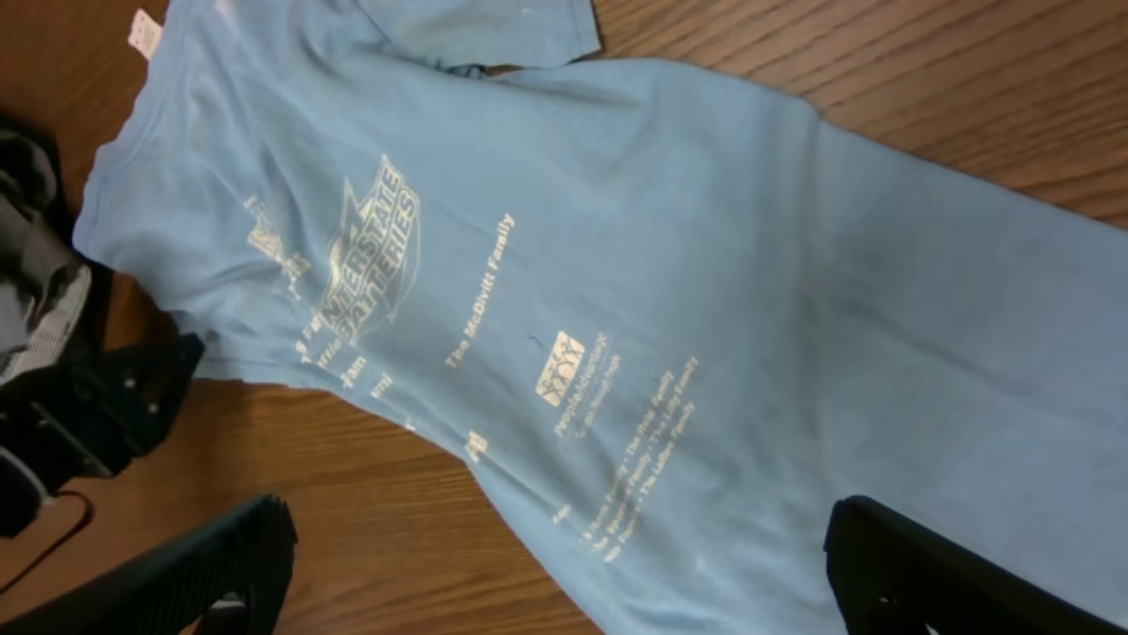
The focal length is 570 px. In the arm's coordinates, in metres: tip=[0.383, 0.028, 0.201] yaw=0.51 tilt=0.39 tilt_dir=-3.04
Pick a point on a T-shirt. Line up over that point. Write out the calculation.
T-shirt: pixel (723, 320)
Spot straight below the gripper: (711, 277)
Gap right in the image ~ 0.008 m
Gap up in the image ~ -0.021 m
Image right, in the arm's axes = (cos(yaw), sin(yaw)) = (cos(0.51), sin(0.51)) = (0.873, 0.488)
Image up, in the arm's axes = (-sin(yaw), cos(yaw)) = (-0.488, 0.873)
Move = gap right * image right + gap up * image up = 0.008 * (0.873, 0.488) + (-0.021) * (-0.488, 0.873) = (0.017, -0.014) m
New position = tip + move = (0.383, 0.028) + (0.017, -0.014) = (0.400, 0.014) m
Distance to move = sqrt(0.017**2 + (-0.014)**2) = 0.022 m
Lined up before moving (within 0.02 m)? 0.022 >= 0.02, so no
